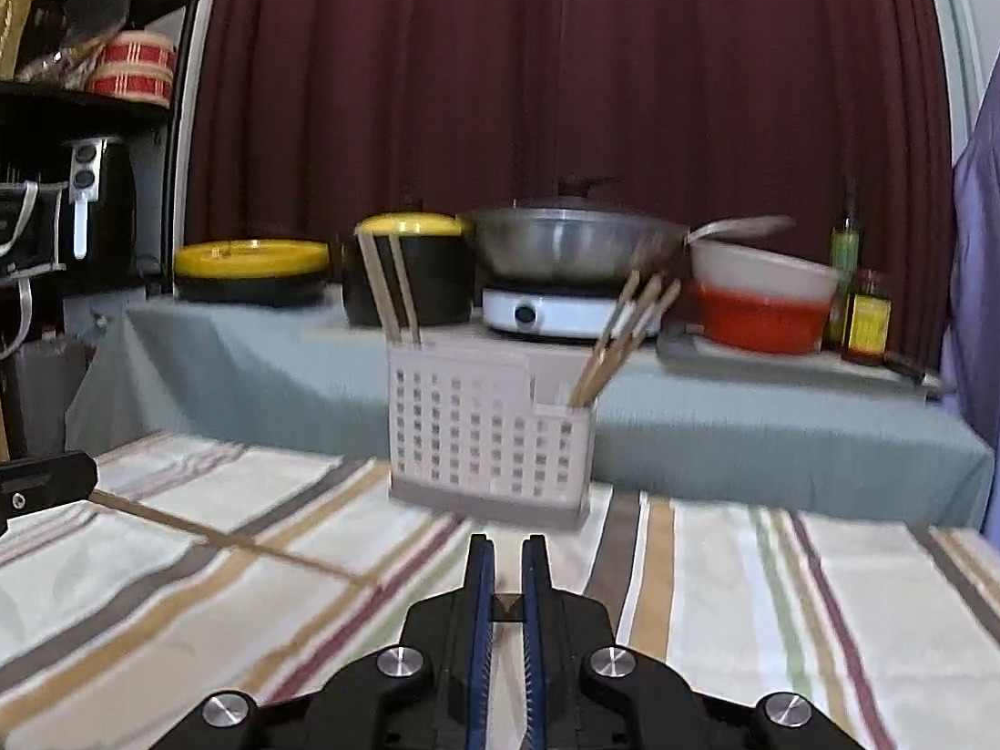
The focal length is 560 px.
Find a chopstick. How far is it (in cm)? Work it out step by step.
Location: (379, 280)
Opposite edges: (363, 231), (395, 343)
Size in pixels = sqrt((395 - 363)^2 + (343 - 231)^2) = 116 px
Actual size ≈ 10.5 cm
Distance = focal length * actual size / size in pixels = 560 * 10.5 / 116 = 50.7 cm
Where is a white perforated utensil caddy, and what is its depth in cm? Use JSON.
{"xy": [485, 432], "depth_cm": 47.2}
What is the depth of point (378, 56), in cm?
108.6
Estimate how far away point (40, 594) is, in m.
0.286
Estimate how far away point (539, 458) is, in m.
0.465
